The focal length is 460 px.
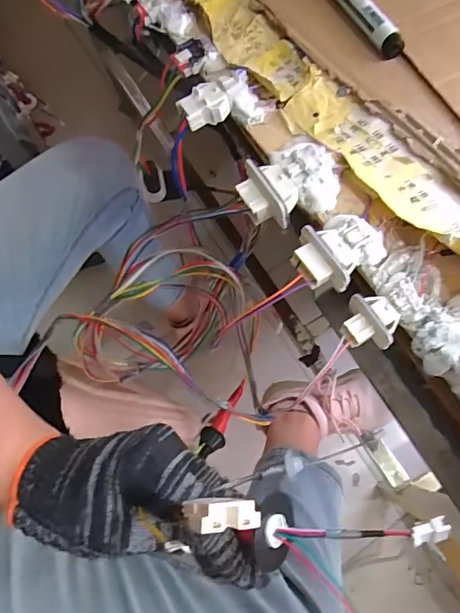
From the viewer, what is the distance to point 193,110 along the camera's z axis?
0.295m

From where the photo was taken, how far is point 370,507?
930 mm

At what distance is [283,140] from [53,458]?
0.241 m

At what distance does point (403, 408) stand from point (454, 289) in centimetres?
19.5

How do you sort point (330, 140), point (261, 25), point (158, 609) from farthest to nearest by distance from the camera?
1. point (158, 609)
2. point (261, 25)
3. point (330, 140)

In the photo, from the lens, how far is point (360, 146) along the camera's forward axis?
0.278 m

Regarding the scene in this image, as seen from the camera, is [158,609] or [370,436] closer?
[158,609]

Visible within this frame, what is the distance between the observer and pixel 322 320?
82.2cm

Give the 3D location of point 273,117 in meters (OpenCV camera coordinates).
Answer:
(0.031, -0.130, 0.304)

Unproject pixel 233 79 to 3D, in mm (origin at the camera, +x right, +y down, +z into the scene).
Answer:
(4, -150, 294)

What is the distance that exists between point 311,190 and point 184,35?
6.55 inches

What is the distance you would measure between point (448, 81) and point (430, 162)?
71mm

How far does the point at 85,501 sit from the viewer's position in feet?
0.886

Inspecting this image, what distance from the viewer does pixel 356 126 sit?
0.285 meters

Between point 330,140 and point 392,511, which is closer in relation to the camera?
point 330,140

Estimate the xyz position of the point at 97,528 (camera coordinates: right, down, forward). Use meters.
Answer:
(-0.069, 0.119, 0.269)

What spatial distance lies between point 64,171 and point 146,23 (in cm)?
33.5

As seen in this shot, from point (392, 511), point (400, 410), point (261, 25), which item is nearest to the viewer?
point (261, 25)

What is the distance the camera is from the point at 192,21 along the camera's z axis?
1.096 feet

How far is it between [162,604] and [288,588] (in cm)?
9.6

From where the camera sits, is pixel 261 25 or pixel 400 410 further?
pixel 400 410

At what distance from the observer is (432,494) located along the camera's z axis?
2.270ft

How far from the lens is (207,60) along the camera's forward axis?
32.0 centimetres
